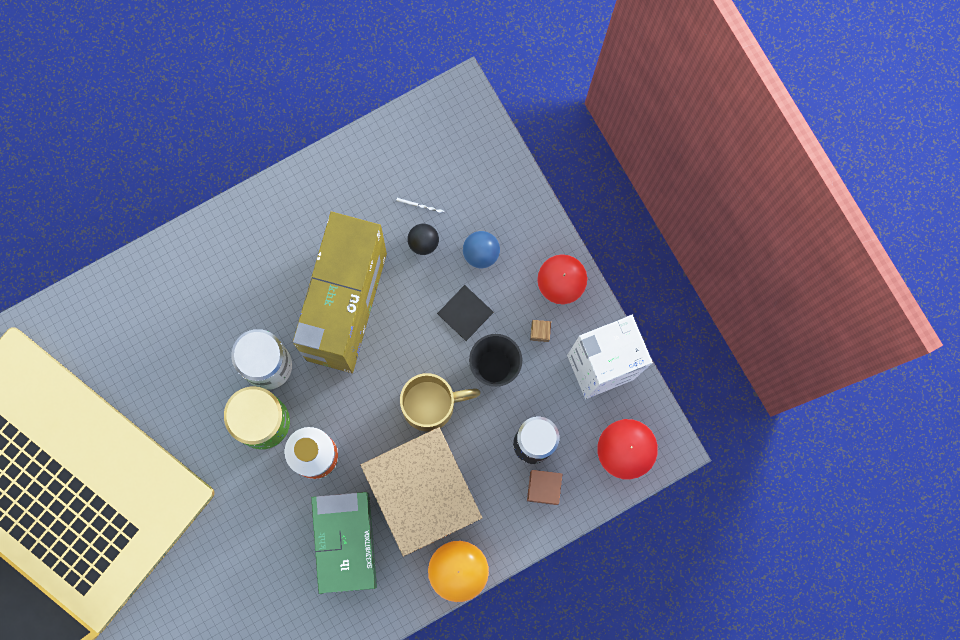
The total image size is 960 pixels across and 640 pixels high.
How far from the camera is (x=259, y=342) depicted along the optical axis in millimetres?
1972

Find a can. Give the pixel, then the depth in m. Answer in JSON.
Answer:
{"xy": [261, 359], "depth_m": 1.969}

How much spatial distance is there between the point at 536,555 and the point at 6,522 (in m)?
0.70

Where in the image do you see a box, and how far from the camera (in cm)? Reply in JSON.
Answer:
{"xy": [421, 491], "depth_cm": 198.7}

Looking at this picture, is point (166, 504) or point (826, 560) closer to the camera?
point (166, 504)

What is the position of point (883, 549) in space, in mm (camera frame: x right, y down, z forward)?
(718, 408, 2761)

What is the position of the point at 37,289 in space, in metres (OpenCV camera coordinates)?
(-0.797, -0.055, 2.796)

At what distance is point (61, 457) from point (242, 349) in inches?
11.94

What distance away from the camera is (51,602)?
2.01 meters

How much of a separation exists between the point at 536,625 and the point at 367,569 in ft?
2.65

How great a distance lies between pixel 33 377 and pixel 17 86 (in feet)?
3.16

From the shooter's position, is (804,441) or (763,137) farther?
(804,441)

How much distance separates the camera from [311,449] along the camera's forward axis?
76.11 inches

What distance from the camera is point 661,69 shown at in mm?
2296

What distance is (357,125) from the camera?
2141mm

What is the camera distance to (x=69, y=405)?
6.776 ft

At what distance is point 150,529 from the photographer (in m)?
2.04

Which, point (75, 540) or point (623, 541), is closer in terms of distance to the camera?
point (75, 540)

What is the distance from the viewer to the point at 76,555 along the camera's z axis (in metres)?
2.04
